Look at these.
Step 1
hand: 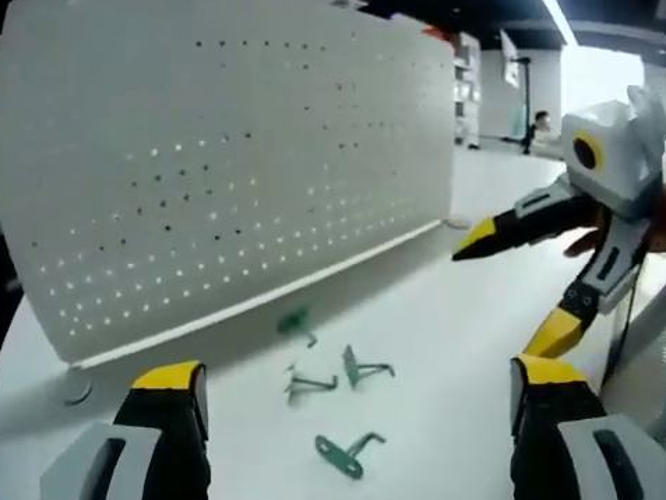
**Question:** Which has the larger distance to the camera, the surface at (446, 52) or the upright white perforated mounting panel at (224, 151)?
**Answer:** surface at (446, 52)

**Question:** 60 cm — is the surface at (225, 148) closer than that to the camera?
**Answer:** yep

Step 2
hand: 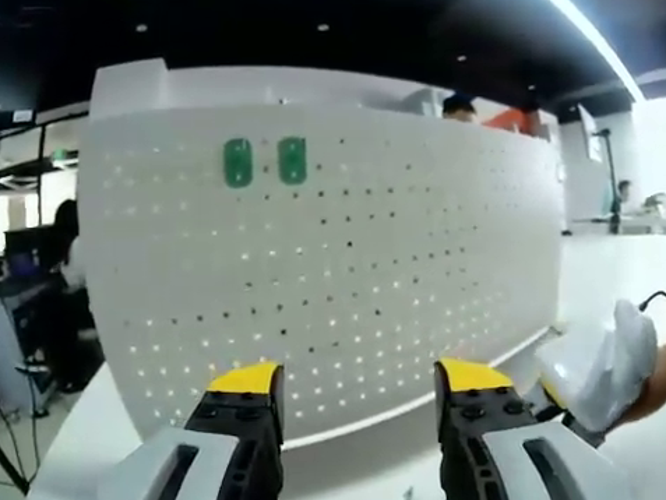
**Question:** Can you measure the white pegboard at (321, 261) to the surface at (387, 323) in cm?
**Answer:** 10.5

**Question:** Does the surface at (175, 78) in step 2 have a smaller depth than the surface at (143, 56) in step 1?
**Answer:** nope

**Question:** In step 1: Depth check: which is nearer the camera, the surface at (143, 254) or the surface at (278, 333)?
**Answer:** surface at (143, 254)

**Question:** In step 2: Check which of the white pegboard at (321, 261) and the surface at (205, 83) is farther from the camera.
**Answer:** surface at (205, 83)

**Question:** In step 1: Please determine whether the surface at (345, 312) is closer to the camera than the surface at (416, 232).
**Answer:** yep

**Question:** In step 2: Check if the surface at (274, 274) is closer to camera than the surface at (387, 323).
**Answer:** yep

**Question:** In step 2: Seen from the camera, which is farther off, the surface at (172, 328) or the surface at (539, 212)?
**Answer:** surface at (539, 212)

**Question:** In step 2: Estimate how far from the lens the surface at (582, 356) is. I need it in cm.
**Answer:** 11.3

